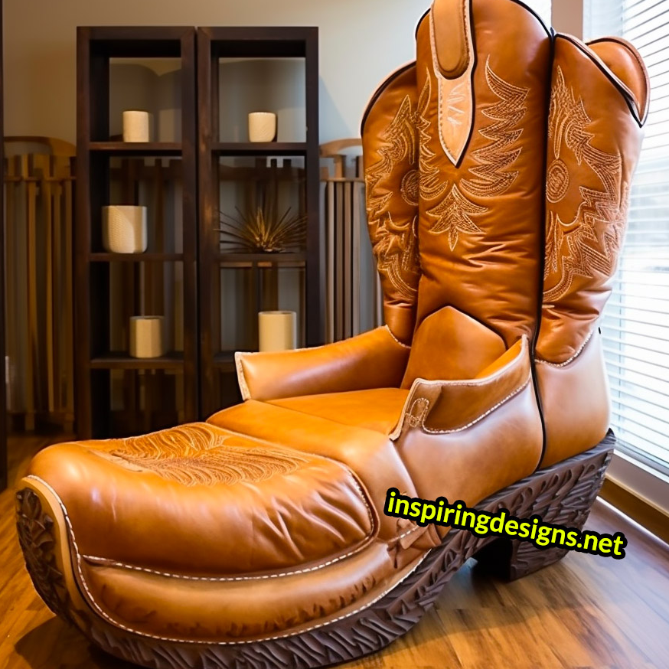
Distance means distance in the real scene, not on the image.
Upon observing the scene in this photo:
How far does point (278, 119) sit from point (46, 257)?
1.17 metres

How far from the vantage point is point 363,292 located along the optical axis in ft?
12.0

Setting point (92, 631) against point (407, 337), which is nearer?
point (92, 631)

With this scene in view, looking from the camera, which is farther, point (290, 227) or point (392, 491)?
point (290, 227)

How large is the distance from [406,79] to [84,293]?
1.70 m

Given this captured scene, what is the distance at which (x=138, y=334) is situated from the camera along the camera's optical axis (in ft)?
10.8

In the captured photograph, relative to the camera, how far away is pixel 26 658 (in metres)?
1.48

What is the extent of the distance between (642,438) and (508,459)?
31.5 inches

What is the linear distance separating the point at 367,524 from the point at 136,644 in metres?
0.42

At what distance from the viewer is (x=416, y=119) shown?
2054mm

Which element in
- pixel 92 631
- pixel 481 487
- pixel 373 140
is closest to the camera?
pixel 92 631

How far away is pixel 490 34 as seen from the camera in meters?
1.78

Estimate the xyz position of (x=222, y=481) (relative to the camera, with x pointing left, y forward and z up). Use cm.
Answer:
(19, 138, -24)

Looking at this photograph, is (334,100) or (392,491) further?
(334,100)

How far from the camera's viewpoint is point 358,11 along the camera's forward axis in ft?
11.9

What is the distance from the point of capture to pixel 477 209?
1.85m

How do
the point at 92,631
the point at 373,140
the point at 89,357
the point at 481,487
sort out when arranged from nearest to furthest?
the point at 92,631 → the point at 481,487 → the point at 373,140 → the point at 89,357

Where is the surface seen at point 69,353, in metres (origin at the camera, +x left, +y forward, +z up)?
(1.17, 3.65, -0.08)

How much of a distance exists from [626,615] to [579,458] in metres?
0.33

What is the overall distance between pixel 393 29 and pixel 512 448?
8.27 ft

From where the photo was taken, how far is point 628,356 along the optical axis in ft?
7.72

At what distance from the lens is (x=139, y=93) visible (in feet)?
11.9

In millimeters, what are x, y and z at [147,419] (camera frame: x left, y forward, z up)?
(809, 3586, -369)
